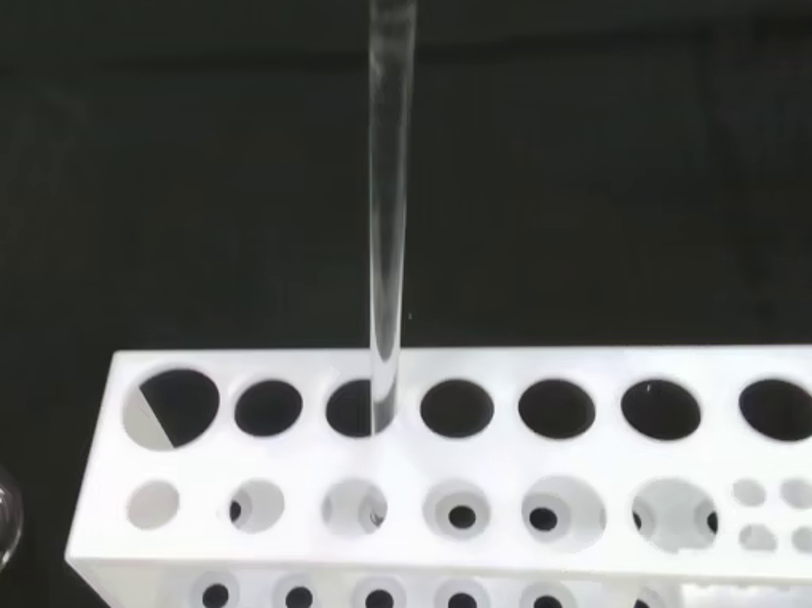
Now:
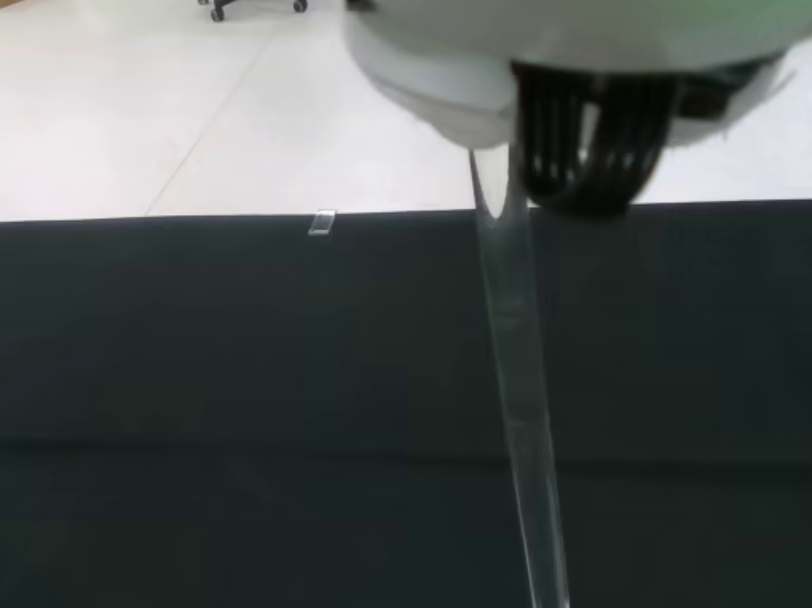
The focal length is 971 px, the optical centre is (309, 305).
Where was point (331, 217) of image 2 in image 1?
out of view
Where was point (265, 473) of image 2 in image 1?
[79, 91]
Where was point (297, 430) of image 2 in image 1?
[114, 38]
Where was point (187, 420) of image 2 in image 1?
out of view
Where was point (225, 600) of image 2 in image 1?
[39, 233]
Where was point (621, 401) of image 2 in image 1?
out of view
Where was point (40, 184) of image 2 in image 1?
out of view
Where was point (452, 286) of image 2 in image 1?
out of view
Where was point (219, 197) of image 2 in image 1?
out of view
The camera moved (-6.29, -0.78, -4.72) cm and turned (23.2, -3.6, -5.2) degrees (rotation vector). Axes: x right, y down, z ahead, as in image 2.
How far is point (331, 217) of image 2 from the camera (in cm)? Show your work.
Match in image 1: out of view, so can't triangulate
Depth ≈ 88.9 cm
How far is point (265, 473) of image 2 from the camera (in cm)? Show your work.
Match in image 1: (79, 91)
Lens distortion: small
Without the rotation = (79, 91) rotated by (-23.2, 3.6, 5.2) degrees = (147, 473)
Shift in x = 147 - 265 = -118 px
Pixels from centre = 147 - 309 = -162 px
Depth = (focal length · move right - pixels from centre · move ahead) / shift = (971 · (-6.29) - (-162) · (-4.72)) / (-118) = (-6107.59 - 764.64) / (-118) = -6872.23 / (-118) = 58.2 cm
